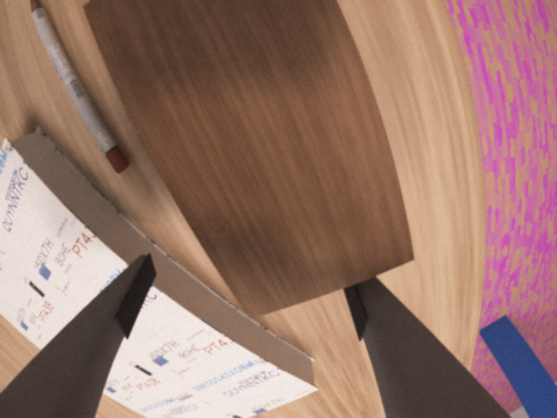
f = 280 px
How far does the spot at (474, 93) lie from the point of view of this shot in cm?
72.0
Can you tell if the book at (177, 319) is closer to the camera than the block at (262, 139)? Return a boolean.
false
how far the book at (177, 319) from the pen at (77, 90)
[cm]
11.2
